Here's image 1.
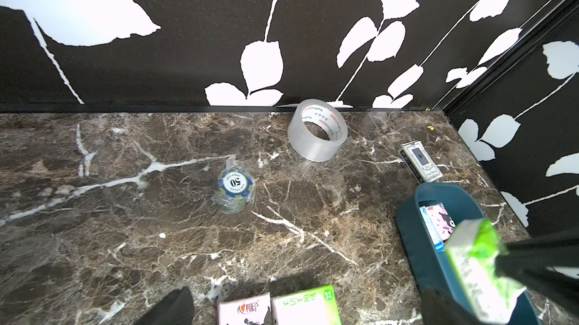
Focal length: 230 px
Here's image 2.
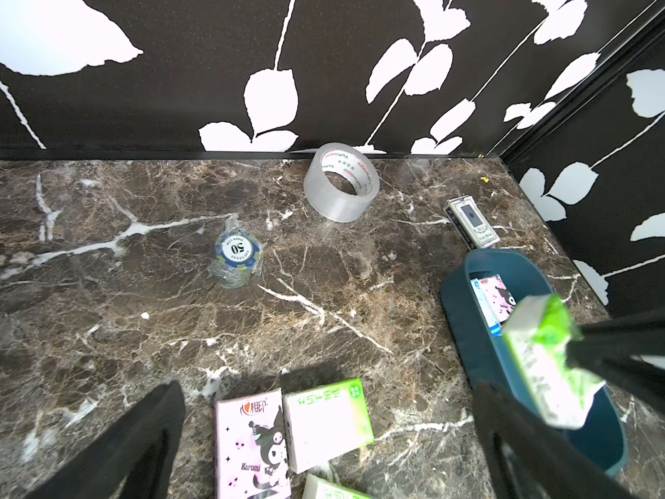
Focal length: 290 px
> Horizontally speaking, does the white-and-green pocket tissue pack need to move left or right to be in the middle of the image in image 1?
left
